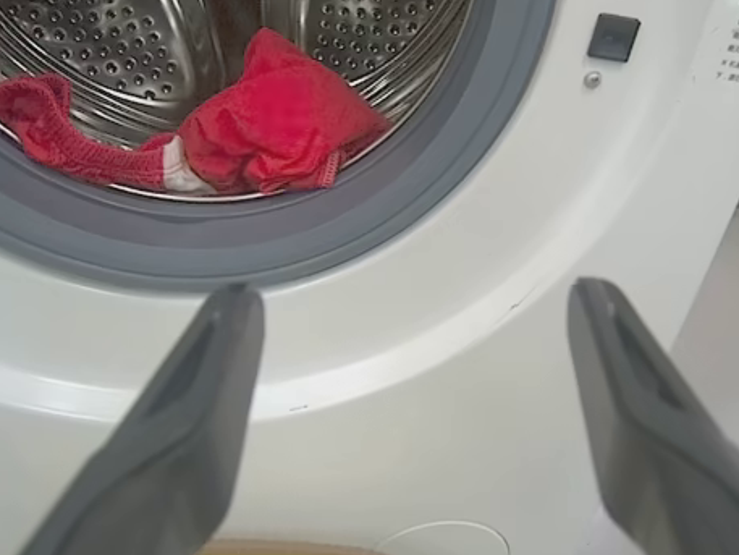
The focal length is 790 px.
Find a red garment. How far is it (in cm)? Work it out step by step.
Position in the image: (272, 135)
Opposite edges: (232, 192), (330, 70)
Size in the image = √((330 - 232)² + (192 - 70)²) = 156 px
Real size ≈ 9.3 cm
Distance from the camera = focal length × real size / size in the image = 790 × 9.3 / 156 = 47.1 cm
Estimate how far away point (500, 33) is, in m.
0.37
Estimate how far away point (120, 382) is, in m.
0.44
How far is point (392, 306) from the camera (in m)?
0.44
